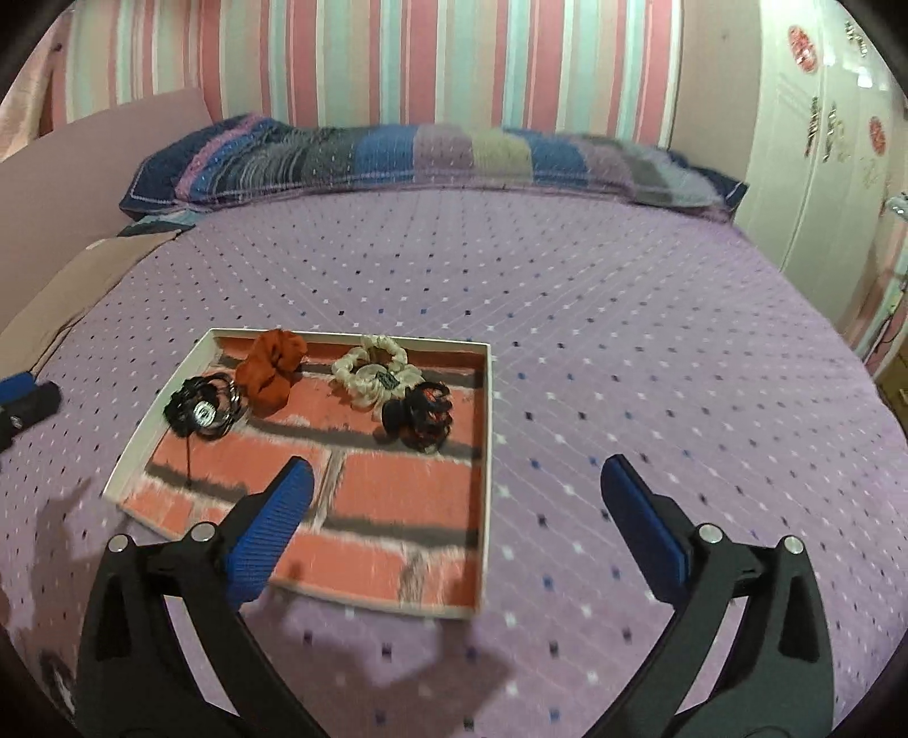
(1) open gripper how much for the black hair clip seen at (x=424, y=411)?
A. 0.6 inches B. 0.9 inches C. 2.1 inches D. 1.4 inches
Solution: C.
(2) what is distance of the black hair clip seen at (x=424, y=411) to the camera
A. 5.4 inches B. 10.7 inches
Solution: B.
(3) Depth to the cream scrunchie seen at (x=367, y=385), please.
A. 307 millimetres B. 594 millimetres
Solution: A.
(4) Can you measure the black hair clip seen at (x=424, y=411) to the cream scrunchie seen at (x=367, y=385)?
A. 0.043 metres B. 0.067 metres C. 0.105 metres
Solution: B.
